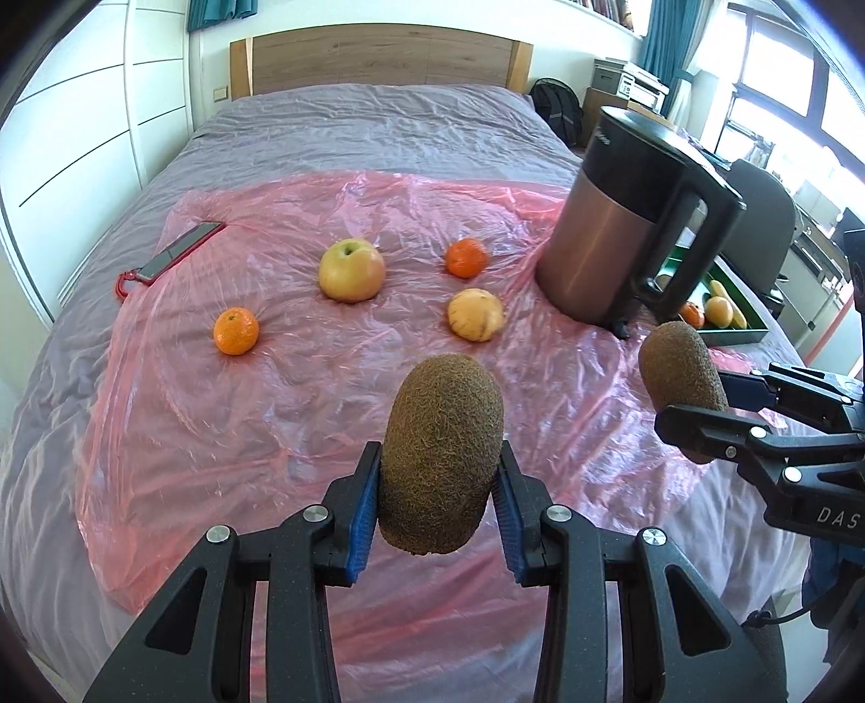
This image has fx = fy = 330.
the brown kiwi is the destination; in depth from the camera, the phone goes closer
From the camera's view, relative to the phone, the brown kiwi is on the right.
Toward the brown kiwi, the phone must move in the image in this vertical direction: down.
